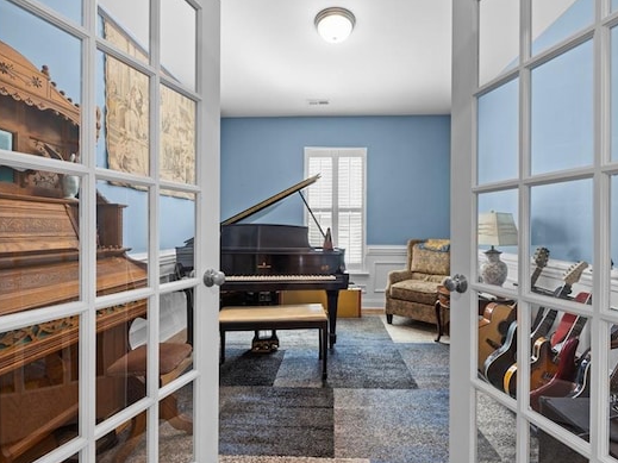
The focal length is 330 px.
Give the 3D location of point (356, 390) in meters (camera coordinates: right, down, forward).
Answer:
(0.33, 1.10, 2.24)

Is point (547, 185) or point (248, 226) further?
point (248, 226)

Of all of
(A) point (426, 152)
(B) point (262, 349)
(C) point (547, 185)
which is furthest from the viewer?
(A) point (426, 152)

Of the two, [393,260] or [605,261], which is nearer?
[605,261]

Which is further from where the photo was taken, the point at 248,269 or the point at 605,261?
the point at 248,269

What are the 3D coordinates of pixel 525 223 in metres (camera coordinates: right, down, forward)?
(0.63, -0.02, 0.92)

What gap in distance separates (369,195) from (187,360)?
12.7 ft

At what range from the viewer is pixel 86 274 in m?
0.84

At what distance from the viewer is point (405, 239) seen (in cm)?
466

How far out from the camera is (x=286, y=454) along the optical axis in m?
1.61

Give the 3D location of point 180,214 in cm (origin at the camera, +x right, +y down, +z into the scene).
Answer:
(-43, -6, 113)

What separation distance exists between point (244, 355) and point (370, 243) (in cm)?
248

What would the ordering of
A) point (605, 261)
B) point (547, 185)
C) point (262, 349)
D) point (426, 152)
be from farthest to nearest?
point (426, 152), point (262, 349), point (547, 185), point (605, 261)

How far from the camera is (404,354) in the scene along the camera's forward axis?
2.91 meters

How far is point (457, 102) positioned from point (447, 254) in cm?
306

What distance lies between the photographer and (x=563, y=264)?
2.76ft

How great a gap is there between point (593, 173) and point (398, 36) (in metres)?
2.46

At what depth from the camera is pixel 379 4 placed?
91.1 inches

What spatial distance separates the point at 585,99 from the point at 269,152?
430 centimetres

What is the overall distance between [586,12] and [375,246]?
400 cm

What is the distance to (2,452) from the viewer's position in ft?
2.32

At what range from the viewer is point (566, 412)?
81cm

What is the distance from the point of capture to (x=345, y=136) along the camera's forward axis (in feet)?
15.4
